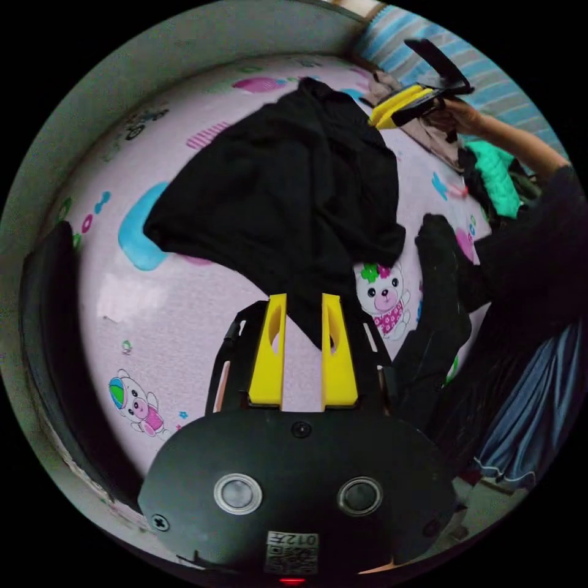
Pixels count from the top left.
Query: Given 0.09 m, is the surface at (268, 172) nearer the camera than that? (yes/no)
Result: no
Query: Roughly how far is the surface at (433, 235) from the surface at (226, 239) in the actual scene? Use a full sentence.
Result: The real-world distance between the surface at (433, 235) and the surface at (226, 239) is approximately 0.331 m.
Query: How far apart are the surface at (362, 434) and the surface at (168, 290) in real space, point to point? Use a full sentence.
Result: The 3D distance between the surface at (362, 434) and the surface at (168, 290) comes to 0.234 m.
Query: Not the pixel distance, the real one: how far is the surface at (276, 220) from the surface at (427, 300)? Use a full sentence.
Result: The surface at (276, 220) and the surface at (427, 300) sit about 0.273 m from each other.
Query: So how far away from us is the surface at (362, 434) in this picture? Use a full sentence.
Result: The picture puts the surface at (362, 434) at a depth of 0.044 m.
Query: Tell me the distance from the viewpoint to the surface at (226, 239). Use a full sentence.
Result: The depth of the surface at (226, 239) is 0.194 m.
